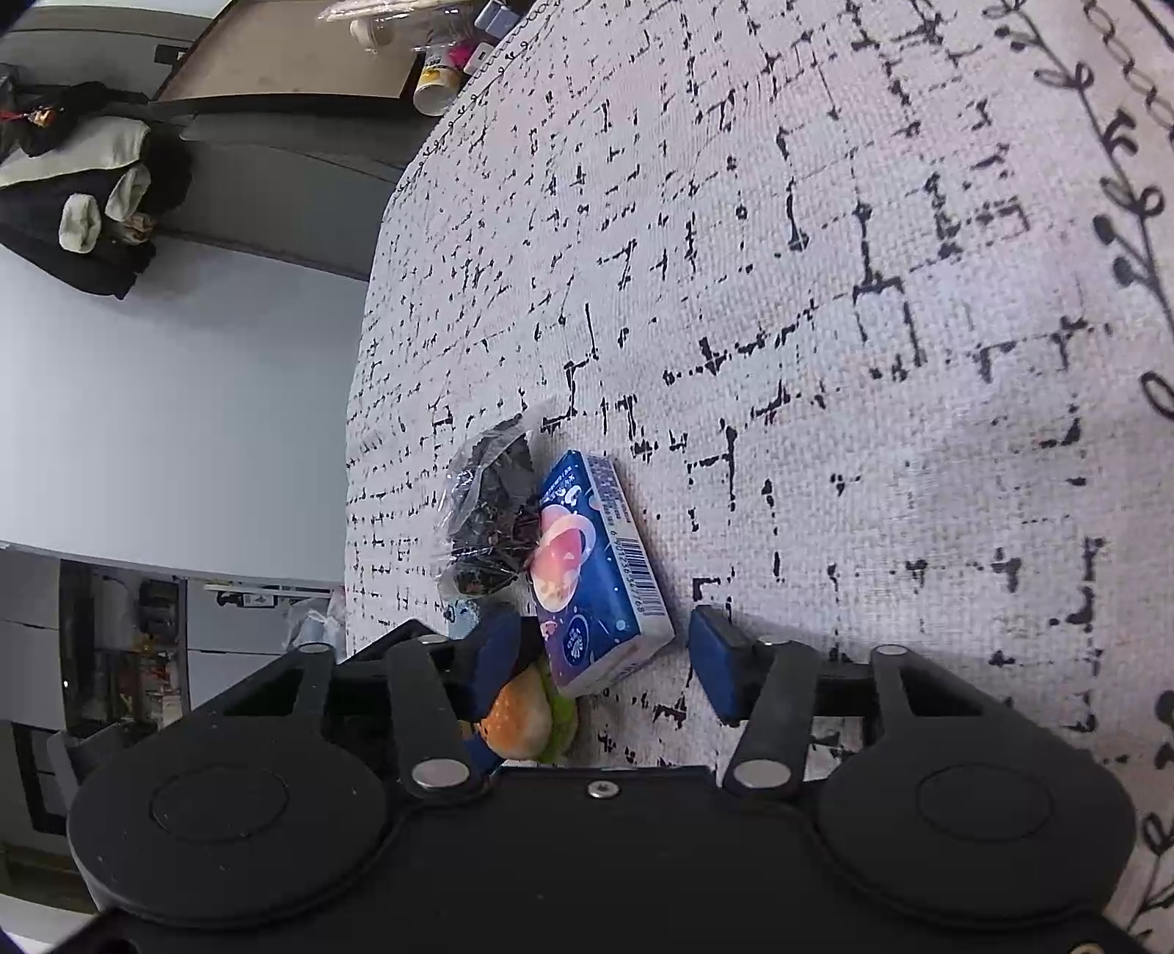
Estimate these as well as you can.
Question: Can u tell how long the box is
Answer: approx. 0.073 metres

